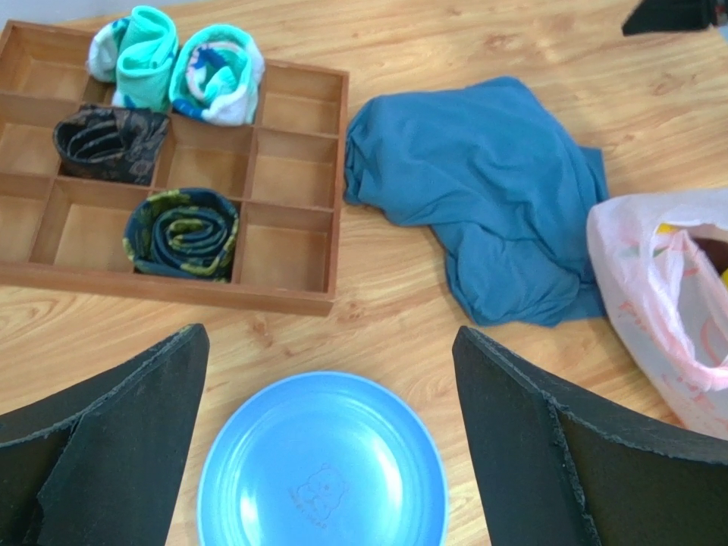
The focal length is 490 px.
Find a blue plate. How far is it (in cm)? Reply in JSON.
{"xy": [324, 469], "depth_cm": 41.6}
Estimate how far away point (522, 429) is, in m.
0.096
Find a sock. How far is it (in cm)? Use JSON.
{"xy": [220, 69], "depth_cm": 47.2}
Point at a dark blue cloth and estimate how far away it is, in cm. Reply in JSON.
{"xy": [469, 165], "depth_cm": 51.5}
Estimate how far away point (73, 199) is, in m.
0.459
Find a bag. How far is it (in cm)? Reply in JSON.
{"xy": [705, 336], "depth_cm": 33.4}
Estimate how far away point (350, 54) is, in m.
0.599
